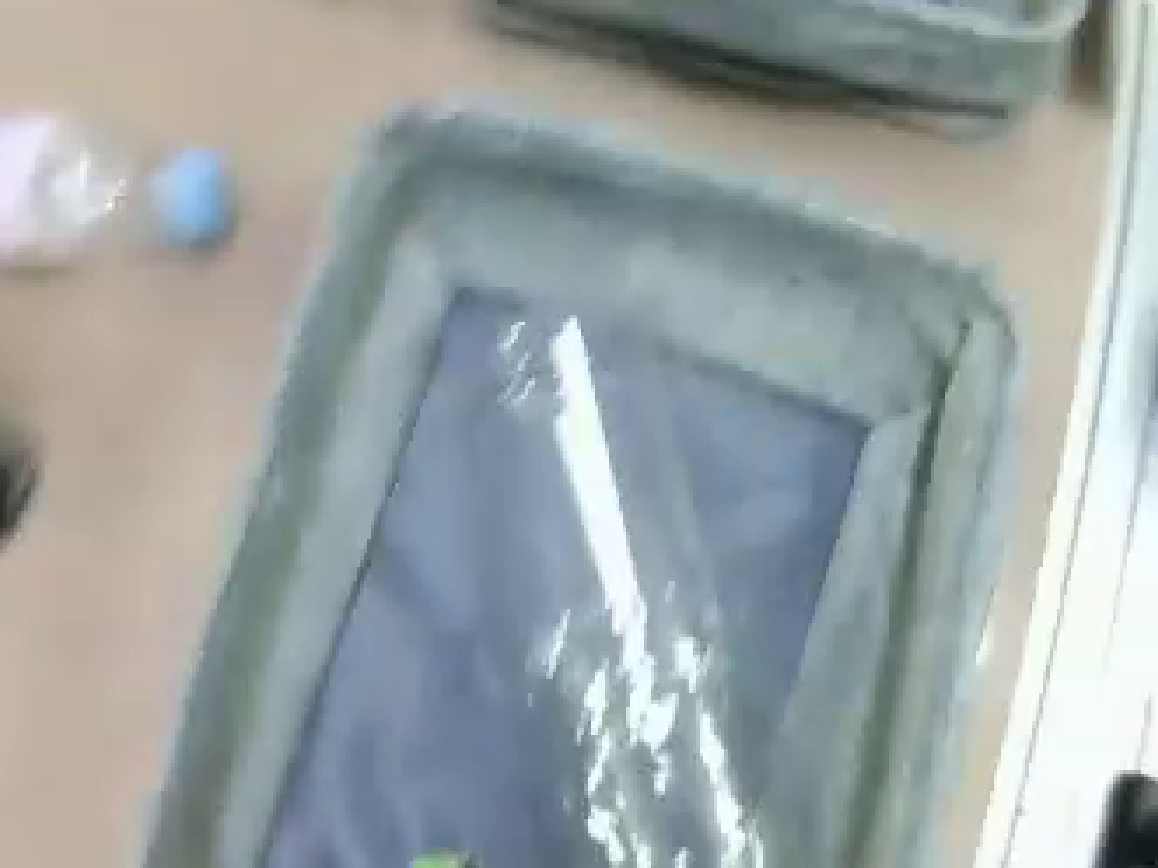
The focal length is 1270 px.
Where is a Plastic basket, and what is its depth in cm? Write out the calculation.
Pixel: (697, 194)
Edges: (244, 534), (965, 735)
Size in pixels = sqrt((965 - 244)^2 + (735 - 534)^2) = 748 px
Real size: about 22.2 cm
Distance from the camera = focal length * real size / size in pixels = 1270 * 22.2 / 748 = 37.7 cm
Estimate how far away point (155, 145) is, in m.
0.46
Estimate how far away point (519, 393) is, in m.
0.45
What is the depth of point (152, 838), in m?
0.33
